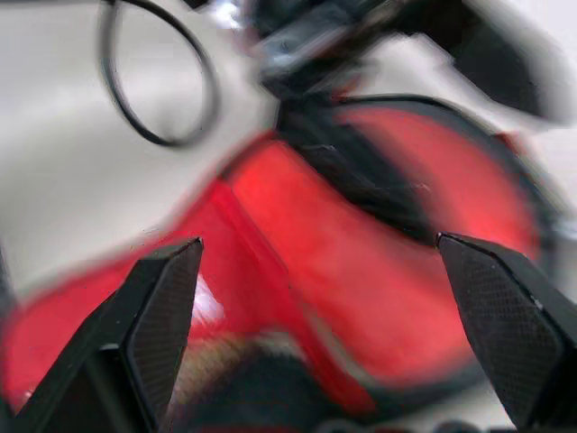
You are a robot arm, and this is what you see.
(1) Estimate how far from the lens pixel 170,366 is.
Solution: 76 mm
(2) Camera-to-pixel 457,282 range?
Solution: 95 mm
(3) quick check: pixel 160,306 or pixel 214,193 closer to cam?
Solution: pixel 160,306
